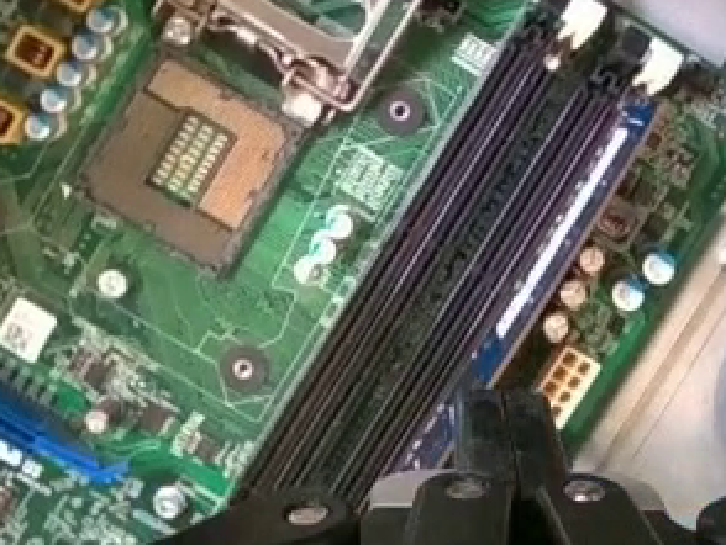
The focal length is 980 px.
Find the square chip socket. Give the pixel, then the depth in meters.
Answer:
(198, 146), 0.240 meters

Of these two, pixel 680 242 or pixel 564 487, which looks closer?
pixel 564 487

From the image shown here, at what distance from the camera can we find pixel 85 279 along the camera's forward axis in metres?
0.25

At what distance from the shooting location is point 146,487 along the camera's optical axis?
25.8cm

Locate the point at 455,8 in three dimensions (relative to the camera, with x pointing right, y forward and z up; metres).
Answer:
(0.022, 0.222, 0.062)

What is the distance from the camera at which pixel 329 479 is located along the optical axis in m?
0.25

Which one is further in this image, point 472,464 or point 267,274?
point 267,274

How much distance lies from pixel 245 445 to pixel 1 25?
0.392 feet

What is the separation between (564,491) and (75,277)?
0.16m

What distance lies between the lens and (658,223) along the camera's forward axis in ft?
0.78

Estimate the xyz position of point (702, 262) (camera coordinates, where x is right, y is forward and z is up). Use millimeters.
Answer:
(88, 249, 2)

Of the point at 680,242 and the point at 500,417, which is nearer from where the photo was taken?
the point at 500,417

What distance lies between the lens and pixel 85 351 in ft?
0.83

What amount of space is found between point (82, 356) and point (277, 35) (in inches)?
3.70

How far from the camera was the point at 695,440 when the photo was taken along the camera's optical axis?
0.861 ft

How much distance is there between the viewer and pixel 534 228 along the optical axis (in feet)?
0.77

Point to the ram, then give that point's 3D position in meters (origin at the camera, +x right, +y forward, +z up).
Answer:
(561, 233), at (0.045, 0.218, 0.009)

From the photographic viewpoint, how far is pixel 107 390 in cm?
25.4

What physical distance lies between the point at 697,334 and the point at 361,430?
9.2 centimetres
